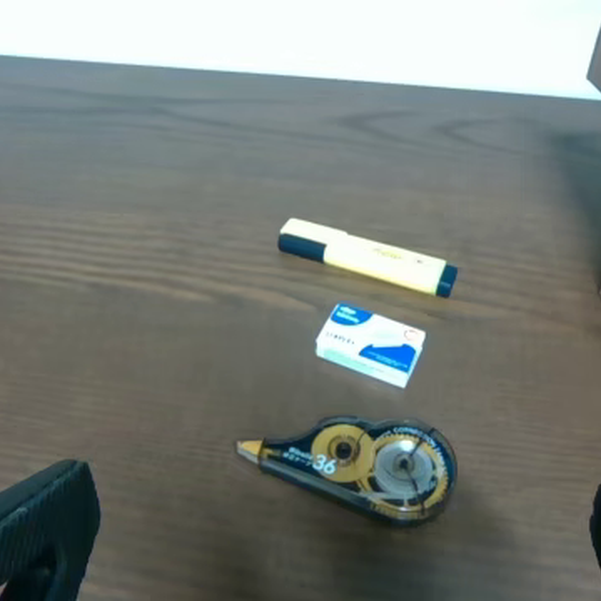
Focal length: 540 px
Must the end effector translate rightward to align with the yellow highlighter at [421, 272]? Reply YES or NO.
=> YES.
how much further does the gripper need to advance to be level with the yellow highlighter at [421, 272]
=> ~23.9 centimeters.
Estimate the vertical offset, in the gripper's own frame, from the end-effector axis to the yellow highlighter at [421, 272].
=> Down by 6.0 centimeters.
